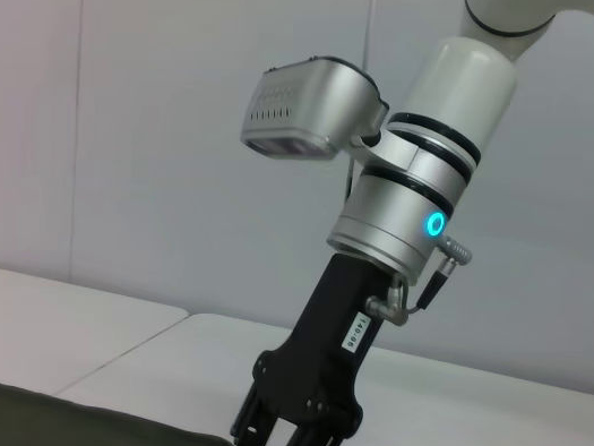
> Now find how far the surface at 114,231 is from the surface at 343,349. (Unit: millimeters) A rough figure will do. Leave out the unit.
590
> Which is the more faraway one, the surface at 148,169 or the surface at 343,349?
surface at 148,169
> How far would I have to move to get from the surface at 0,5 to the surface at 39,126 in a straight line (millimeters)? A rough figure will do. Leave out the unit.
168
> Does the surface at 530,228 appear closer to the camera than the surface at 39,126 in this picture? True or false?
true
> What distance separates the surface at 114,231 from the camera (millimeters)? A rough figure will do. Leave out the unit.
940
